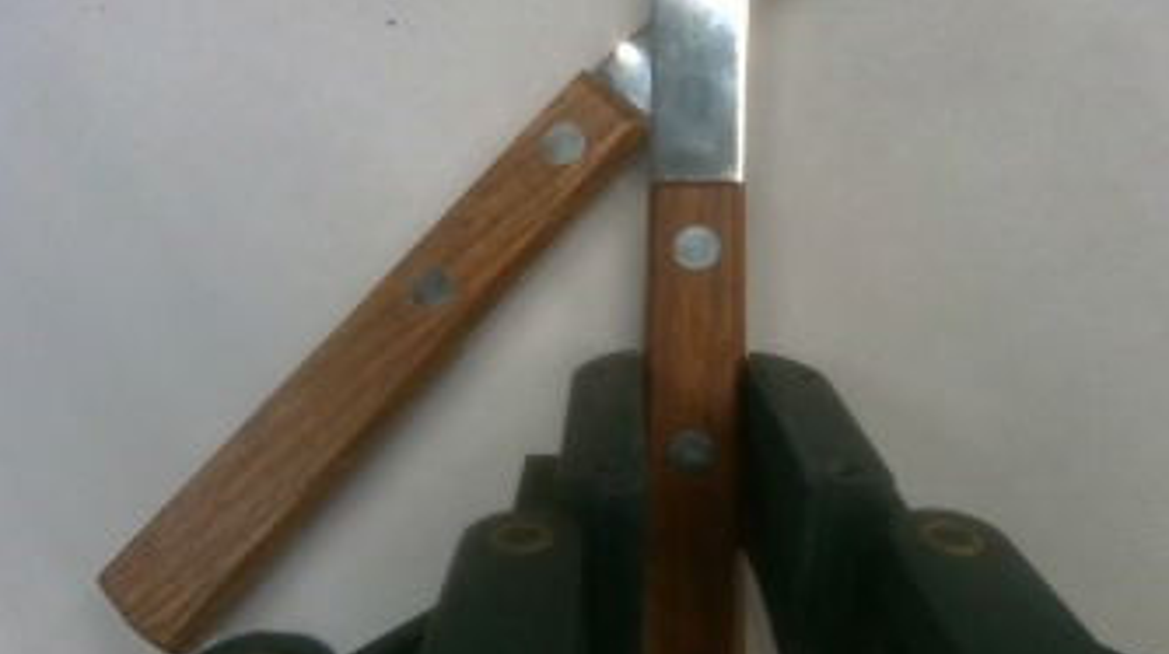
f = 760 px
The length of the riveted brown wooden handle near (x=194, y=561) is about ninety-five millimetres.
The width across the riveted brown wooden handle near (x=194, y=561) works out to fourteen millimetres.
